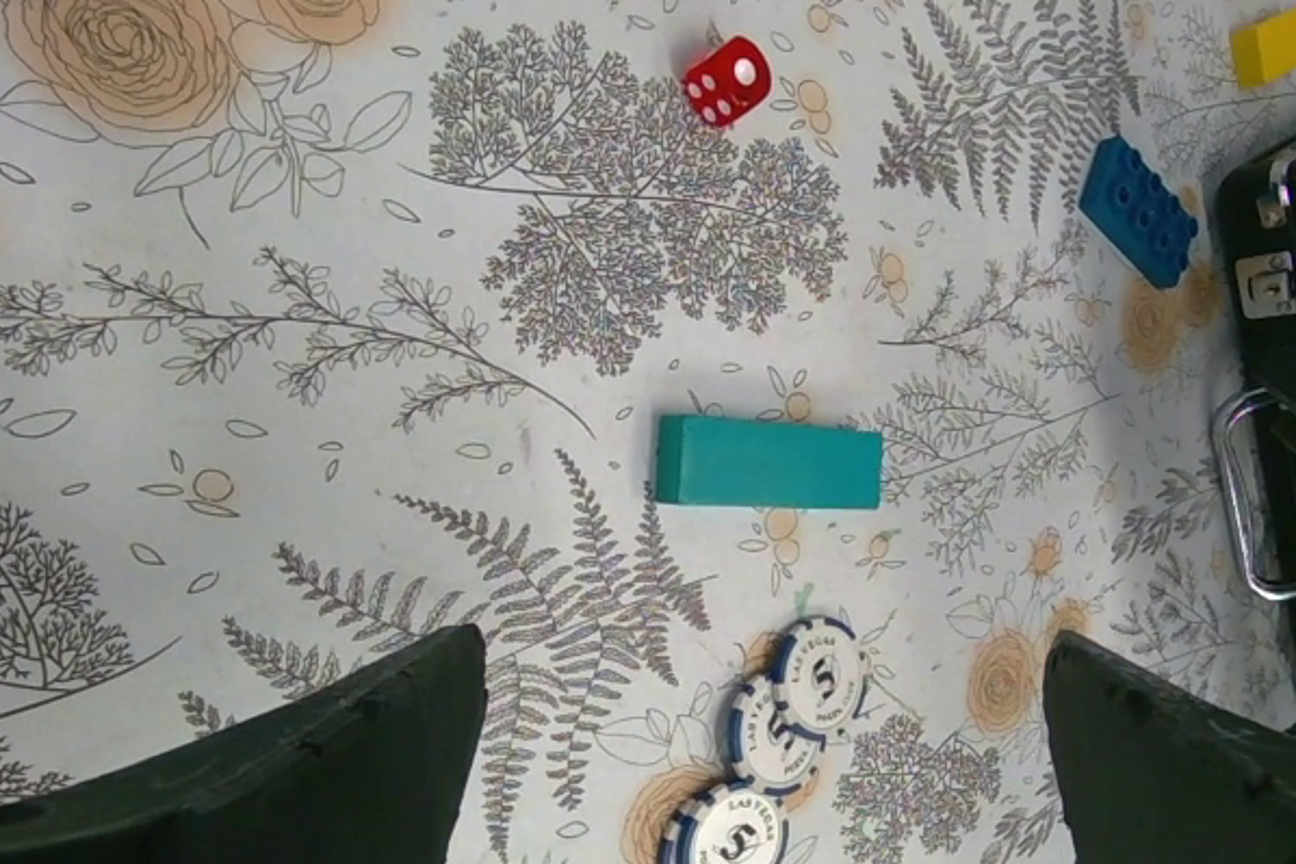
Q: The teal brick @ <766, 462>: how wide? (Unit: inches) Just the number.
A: 1.0
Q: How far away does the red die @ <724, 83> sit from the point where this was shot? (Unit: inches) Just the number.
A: 10.0
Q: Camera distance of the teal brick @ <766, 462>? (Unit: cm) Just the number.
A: 27.5
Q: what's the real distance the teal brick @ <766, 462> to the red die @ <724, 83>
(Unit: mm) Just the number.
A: 105
